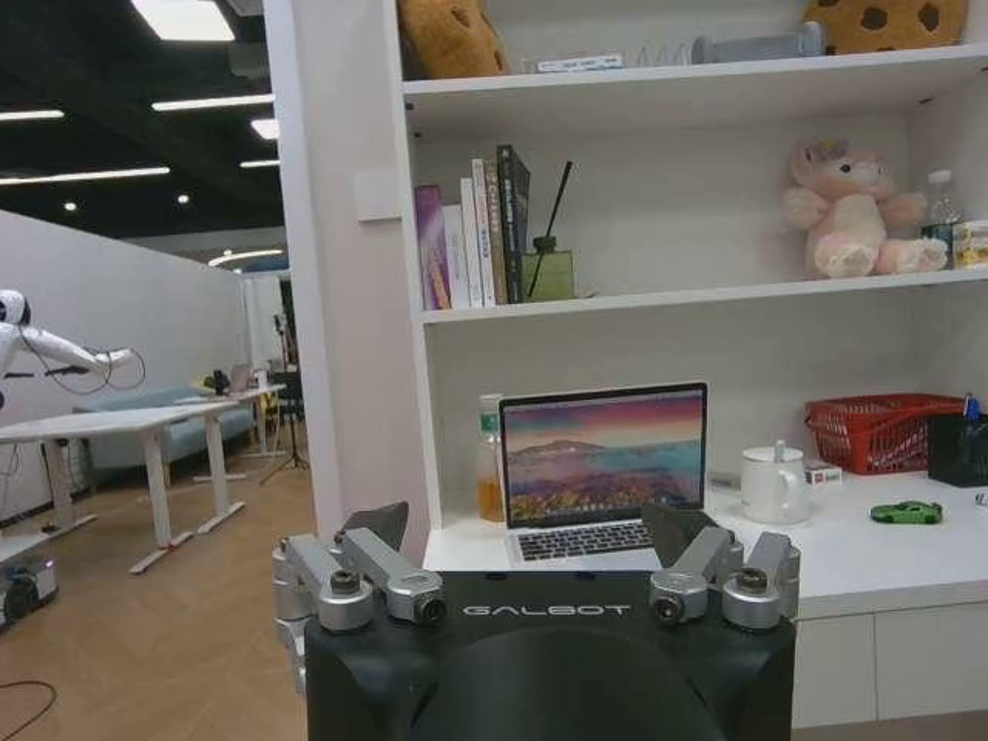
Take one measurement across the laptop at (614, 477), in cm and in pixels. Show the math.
True span ≈ 29.8 cm
Edges: (503, 483), (704, 474)
Apparent span = √((704 - 503)² + (483 - 474)²) = 201 px
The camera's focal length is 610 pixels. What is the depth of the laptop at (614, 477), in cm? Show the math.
Distance = focal length × true span / apparent span = 610 × 29.8 / 201 = 90.4 cm
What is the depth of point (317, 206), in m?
1.161
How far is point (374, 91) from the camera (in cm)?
114.7
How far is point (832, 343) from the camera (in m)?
1.207
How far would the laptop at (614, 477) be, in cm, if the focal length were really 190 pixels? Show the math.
Distance = focal length × true span / apparent span = 190 × 29.8 / 201 = 28.2 cm
